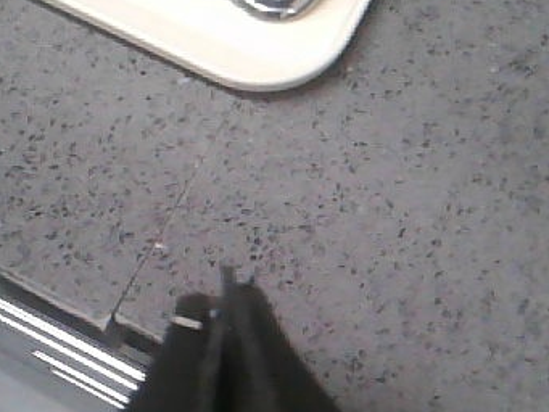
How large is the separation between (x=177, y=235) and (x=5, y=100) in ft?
0.259

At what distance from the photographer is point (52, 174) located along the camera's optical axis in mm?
261

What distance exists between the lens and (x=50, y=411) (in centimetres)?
101.1

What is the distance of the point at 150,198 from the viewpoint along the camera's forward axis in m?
0.260

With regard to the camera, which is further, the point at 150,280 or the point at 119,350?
the point at 119,350

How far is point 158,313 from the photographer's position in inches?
9.73

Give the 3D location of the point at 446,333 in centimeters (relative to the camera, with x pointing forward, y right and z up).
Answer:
(25.1, 5.2, -3.8)

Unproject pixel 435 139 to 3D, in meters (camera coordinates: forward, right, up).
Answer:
(0.275, 0.055, 0.023)

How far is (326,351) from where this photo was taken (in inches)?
9.71

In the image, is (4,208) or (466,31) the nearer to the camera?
(4,208)

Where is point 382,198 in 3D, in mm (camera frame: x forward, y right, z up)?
(266, 35, 3)

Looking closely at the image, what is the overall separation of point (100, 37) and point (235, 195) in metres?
0.079

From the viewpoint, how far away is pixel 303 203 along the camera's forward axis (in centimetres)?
26.3

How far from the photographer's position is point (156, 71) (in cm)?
27.8

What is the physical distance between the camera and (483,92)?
28.2 cm

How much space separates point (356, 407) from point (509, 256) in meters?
0.069

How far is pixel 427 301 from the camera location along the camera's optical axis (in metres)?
0.255

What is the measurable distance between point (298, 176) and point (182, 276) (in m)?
0.051

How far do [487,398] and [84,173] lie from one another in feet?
0.468

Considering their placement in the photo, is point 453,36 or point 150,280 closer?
point 150,280

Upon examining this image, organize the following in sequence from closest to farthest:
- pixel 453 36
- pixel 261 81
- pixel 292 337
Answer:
pixel 292 337 → pixel 261 81 → pixel 453 36

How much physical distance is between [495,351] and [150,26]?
15.7 cm

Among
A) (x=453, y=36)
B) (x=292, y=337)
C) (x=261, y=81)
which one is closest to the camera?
(x=292, y=337)
